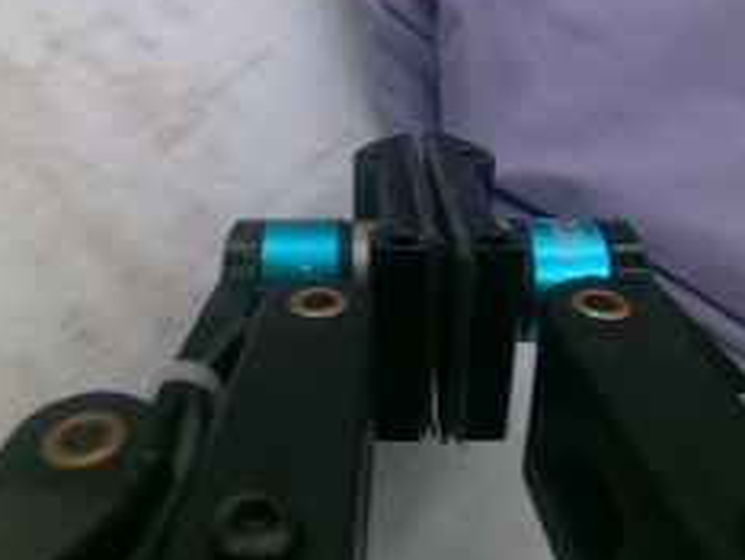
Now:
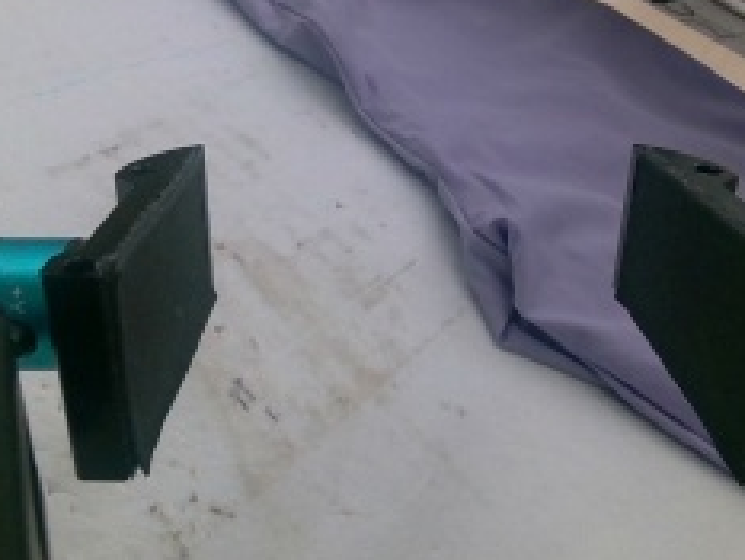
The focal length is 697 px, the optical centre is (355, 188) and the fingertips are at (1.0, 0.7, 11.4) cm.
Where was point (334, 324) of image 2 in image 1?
[96, 187]
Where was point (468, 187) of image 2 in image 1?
out of view
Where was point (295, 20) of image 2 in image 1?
out of view
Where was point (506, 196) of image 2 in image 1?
out of view
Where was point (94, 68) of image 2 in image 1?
out of view
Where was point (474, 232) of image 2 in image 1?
[381, 3]
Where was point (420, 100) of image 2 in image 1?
out of view
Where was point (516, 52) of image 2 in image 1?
out of view
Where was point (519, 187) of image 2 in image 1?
out of view
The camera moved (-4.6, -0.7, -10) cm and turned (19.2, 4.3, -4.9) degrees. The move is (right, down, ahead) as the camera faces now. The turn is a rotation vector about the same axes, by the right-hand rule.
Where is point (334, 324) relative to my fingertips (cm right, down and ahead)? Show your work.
In image 1: (96, 187)
Lens distortion: small
Without the rotation = (96, 187) rotated by (-19.2, -4.3, 4.9) degrees = (9, 406)
Shift in x = 9 − 334 = -325 px
Pixels from centre = 9 − 355 = -346 px
Depth = (focal length × move right − pixels from centre × move ahead) / shift = (697 × (-4.6) − (-346) × (-10)) / (-325) = (-3206.2 − 3460) / (-325) = -6666.2 / (-325) = 20.5 cm
Right of the camera = (x − centre x) × depth / focal length = (334 − 355) × 20.5 / 697 = -0.6 cm
Down from the camera = (y − centre y) × depth / focal length = (324 − 188) × 20.5 / 697 = 4.0 cm
Offset = (right, down, depth) − fingertips = (-0.6, 4.0, 20.5) − (1.0, 0.7, 11.4) = (-1.6, 3.3, 9.1) cm
If I closed now, would that point be between the fingertips? no
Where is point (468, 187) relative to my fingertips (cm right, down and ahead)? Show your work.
In image 1: out of view, so can't triangulate
Depth by eye ≈ 25.4 cm
Right of the camera = (x − centre x) × depth / focal length = (468 − 355) × 25.4 / 697 = 4.1 cm
Down from the camera = (y − centre y) × depth / focal length = (187 − 188) × 25.4 / 697 = 0.0 cm
Offset = (right, down, depth) − fingertips = (4.1, 0.0, 25.4) − (1.0, 0.7, 11.4) = (3.1, -0.7, 14.0) cm
If I closed now, would that point be between the fingertips? no
